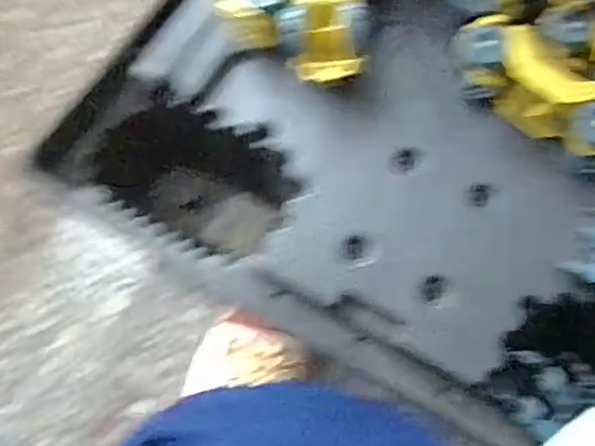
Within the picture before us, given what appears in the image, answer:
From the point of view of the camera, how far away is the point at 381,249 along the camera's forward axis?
454mm

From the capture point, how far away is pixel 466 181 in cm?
47.1

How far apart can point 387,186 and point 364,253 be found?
0.062m

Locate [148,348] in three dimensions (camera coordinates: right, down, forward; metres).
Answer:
(-0.138, 0.121, 0.606)

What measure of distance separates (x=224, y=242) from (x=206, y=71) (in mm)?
195

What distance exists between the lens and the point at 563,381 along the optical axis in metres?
0.418

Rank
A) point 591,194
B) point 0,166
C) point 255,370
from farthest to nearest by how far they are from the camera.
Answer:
point 0,166
point 255,370
point 591,194

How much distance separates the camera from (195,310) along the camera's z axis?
1.975ft

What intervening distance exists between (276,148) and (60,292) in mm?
285

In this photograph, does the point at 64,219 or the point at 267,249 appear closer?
the point at 267,249

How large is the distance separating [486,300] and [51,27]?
627 millimetres

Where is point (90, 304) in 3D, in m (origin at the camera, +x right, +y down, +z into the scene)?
(-0.198, 0.079, 0.629)

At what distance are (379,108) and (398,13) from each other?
0.102 meters

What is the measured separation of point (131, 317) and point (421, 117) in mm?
350

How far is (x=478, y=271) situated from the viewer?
17.22 inches

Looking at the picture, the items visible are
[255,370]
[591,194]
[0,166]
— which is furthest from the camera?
[0,166]

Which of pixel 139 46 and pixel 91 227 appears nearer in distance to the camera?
pixel 139 46

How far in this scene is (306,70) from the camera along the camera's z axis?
47.4cm

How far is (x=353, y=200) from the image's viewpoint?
18.57 inches

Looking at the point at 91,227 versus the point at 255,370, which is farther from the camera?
the point at 91,227

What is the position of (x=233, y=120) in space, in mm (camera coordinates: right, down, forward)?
(-53, -94, 534)

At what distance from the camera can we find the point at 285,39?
476 mm

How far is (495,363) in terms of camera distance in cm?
41.6
